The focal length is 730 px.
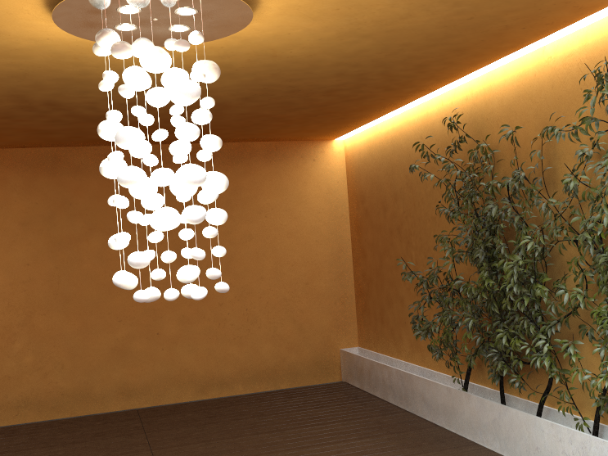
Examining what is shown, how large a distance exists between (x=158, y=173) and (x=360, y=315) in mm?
5672

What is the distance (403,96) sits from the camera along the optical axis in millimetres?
6600

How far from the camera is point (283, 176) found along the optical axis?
886cm

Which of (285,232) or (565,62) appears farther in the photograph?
(285,232)

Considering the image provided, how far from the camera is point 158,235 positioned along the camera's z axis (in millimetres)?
3757

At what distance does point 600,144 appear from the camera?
15.2 feet

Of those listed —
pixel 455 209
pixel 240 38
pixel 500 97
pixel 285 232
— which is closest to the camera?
pixel 240 38

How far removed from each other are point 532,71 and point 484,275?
4.99 feet

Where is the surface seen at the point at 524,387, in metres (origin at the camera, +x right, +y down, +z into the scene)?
(1.72, 1.24, 5.58)

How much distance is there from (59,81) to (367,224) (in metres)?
4.25

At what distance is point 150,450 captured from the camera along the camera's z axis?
20.8 feet

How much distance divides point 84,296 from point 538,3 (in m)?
5.85

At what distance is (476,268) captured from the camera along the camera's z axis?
6.18 m

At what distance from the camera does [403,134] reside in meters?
7.43

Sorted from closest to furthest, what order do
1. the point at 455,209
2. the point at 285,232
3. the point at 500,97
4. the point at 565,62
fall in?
the point at 565,62 < the point at 500,97 < the point at 455,209 < the point at 285,232

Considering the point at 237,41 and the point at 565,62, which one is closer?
the point at 237,41

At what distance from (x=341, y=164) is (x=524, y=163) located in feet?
12.6

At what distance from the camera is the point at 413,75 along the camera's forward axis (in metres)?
5.80

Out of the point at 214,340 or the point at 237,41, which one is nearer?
the point at 237,41

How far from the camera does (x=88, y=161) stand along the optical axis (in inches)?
323

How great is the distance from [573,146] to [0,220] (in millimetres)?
5957

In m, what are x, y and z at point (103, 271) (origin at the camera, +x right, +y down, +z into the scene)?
(-2.26, 0.49, 8.20)

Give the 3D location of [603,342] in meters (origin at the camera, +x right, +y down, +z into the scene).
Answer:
(1.83, 0.70, 4.38)
